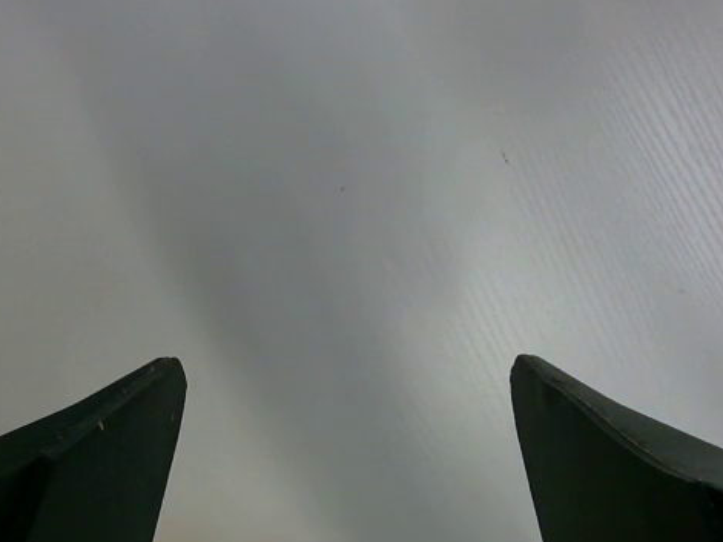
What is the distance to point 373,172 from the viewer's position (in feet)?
1.052

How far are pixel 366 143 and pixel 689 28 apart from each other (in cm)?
16.9

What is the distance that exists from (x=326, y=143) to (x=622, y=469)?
258mm

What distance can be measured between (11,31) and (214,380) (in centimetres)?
22.1

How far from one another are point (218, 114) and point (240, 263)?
0.264 feet

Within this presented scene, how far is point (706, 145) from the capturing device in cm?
30.9

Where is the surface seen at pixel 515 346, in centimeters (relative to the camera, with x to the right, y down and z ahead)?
(8.3, 4.1, 32.8)

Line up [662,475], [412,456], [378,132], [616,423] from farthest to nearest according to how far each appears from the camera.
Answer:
[412,456], [378,132], [616,423], [662,475]

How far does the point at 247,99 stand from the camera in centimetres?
31.9

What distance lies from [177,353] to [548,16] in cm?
26.7

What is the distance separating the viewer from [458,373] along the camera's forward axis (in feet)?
1.090

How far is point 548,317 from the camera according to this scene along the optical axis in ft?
1.067

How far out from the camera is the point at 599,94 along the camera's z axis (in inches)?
12.18

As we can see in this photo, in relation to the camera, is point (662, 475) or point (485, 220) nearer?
point (662, 475)

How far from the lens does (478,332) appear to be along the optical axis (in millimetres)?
329

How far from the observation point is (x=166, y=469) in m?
0.135

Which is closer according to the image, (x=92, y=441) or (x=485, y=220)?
(x=92, y=441)

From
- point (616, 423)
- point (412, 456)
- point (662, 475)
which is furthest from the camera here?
point (412, 456)

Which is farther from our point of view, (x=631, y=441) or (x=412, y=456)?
(x=412, y=456)

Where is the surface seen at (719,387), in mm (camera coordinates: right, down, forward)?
(192, 63, 324)

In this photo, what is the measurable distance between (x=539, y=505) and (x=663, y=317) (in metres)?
0.231

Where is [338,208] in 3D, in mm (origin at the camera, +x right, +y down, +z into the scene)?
(-13, -34, 324)

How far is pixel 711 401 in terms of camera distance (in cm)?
32.6
